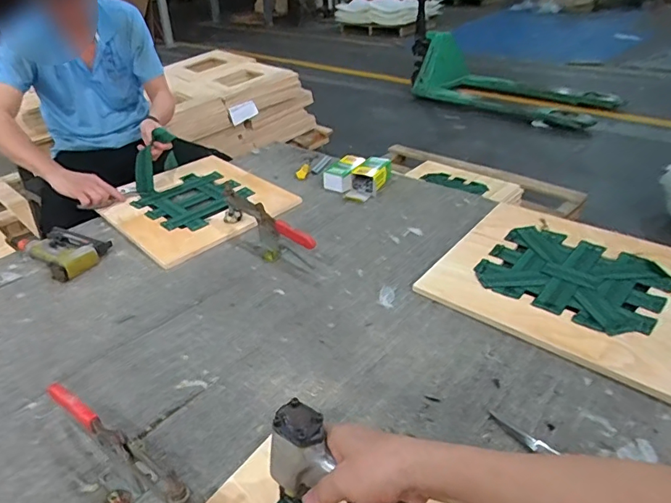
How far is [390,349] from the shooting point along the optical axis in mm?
778

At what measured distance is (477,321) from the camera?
2.727ft

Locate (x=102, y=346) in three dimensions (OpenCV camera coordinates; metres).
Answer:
(-0.399, 0.163, 0.789)

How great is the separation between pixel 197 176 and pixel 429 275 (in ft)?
2.459

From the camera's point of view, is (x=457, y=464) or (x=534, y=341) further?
(x=534, y=341)

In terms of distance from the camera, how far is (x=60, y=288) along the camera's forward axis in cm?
92.5

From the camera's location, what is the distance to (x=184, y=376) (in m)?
0.734

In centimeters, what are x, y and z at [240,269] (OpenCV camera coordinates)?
(-19.9, 3.7, 98.2)

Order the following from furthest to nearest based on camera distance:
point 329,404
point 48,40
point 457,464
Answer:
point 48,40, point 329,404, point 457,464

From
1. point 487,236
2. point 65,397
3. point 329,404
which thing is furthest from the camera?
point 487,236

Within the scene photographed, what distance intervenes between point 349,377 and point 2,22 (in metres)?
1.293

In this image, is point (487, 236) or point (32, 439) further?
point (487, 236)

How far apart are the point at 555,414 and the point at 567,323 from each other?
18.6 centimetres

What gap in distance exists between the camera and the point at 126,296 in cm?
90.9

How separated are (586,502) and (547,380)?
1.280ft

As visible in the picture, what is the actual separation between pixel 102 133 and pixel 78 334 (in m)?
0.903

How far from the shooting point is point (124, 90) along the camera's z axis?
1485 millimetres

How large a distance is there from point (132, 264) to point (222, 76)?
70.97 inches

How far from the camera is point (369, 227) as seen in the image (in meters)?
1.113

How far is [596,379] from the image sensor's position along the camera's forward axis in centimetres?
72.1

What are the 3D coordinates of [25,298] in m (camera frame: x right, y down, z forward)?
(-0.613, 0.093, 0.898)

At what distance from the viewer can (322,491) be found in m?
0.453

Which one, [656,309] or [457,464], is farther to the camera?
[656,309]
